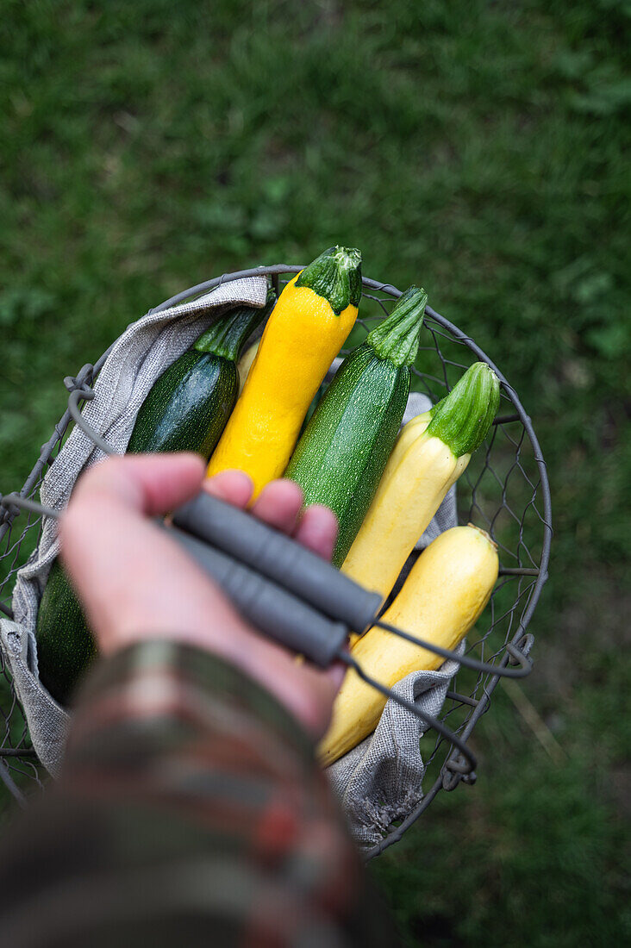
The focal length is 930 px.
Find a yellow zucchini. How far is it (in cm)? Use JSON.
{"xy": [291, 366], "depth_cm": 48.1}
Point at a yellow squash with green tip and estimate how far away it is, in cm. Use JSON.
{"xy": [421, 477], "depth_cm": 49.0}
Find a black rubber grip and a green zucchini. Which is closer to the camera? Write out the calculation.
Black rubber grip: at (279, 560), depth: about 36.4 cm
Green zucchini: at (154, 430), depth: about 49.5 cm
Compare the depths: 36.4 < 49.5
Answer: black rubber grip
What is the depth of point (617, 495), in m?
0.686
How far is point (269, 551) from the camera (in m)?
0.365
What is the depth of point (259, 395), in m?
0.494
